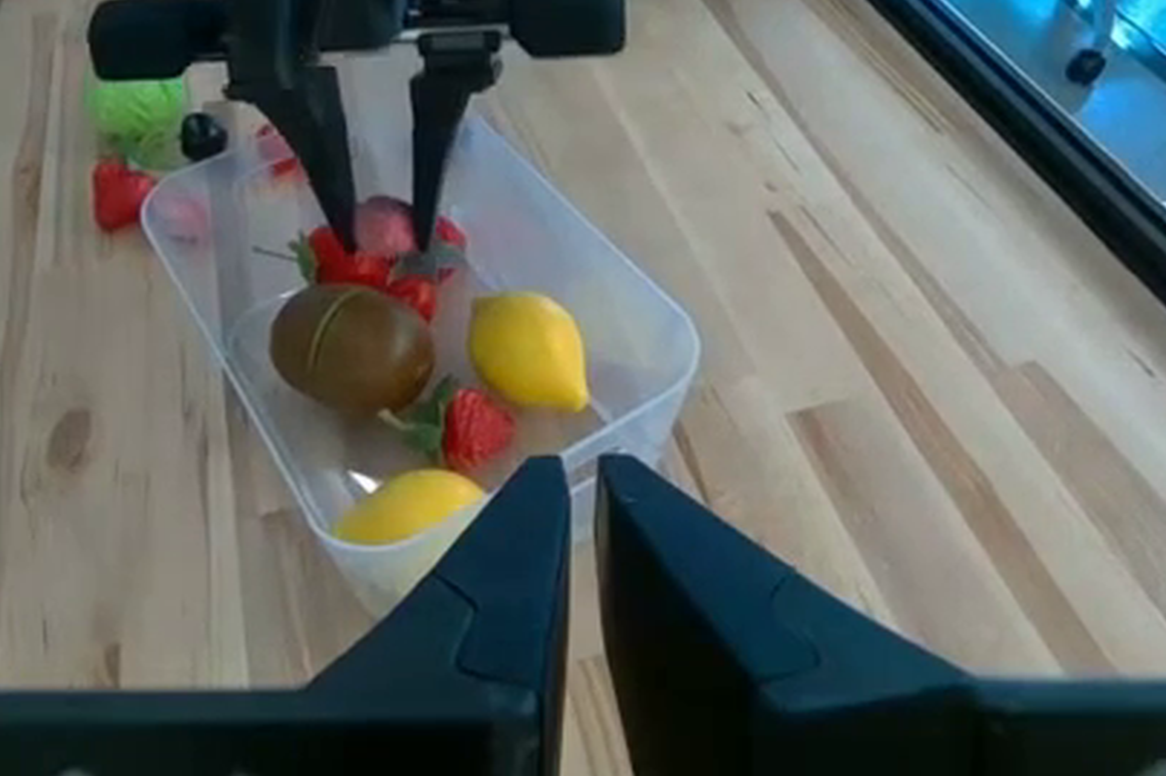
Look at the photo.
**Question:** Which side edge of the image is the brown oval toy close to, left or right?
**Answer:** left

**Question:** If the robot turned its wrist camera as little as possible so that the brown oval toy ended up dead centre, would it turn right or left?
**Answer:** left

